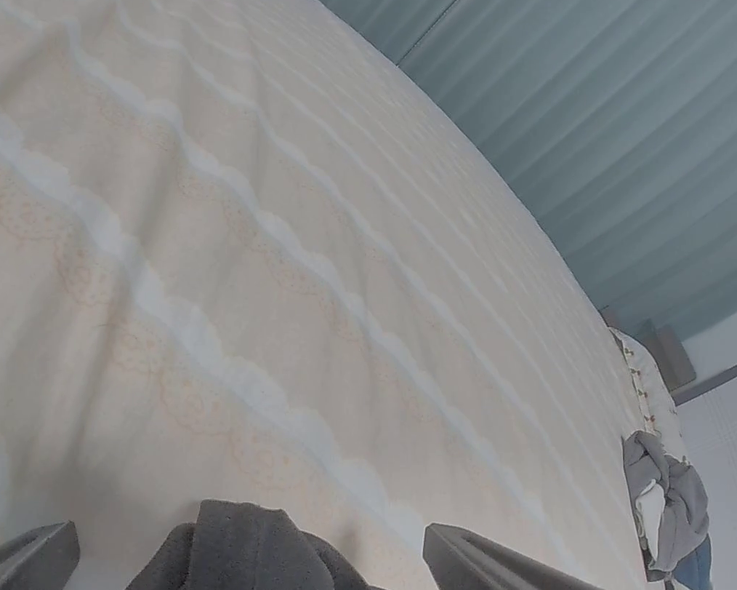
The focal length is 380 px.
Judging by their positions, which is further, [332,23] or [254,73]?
[332,23]

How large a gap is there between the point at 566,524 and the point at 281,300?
285 millimetres

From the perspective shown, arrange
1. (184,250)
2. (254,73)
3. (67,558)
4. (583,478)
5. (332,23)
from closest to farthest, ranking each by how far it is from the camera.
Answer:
(67,558) < (184,250) < (254,73) < (583,478) < (332,23)

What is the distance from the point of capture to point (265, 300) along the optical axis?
0.476 ft

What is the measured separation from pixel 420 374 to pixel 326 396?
0.242 ft

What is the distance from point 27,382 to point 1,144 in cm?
9.4

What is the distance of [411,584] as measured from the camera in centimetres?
12.4

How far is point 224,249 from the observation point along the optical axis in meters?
0.144

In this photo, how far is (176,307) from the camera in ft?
0.369

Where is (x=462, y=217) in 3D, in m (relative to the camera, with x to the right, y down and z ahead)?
(0.109, -0.088, 0.449)

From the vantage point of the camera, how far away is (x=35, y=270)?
0.080 metres

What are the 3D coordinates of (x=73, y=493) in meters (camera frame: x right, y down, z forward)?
(-0.066, 0.046, 0.062)

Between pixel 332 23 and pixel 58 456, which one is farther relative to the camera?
pixel 332 23

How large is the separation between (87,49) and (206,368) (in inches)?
7.58

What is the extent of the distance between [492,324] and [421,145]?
300mm

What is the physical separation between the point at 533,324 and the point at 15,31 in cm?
51.3

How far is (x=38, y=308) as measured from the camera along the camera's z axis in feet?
0.250

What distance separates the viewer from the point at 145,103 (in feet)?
0.517

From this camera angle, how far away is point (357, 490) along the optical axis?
12.9 cm

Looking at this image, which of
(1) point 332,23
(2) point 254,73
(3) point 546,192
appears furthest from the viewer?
(3) point 546,192

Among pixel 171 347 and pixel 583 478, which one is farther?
pixel 583 478

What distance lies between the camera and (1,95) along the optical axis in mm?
96

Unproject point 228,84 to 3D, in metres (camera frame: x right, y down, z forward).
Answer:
(-0.085, -0.145, 0.230)
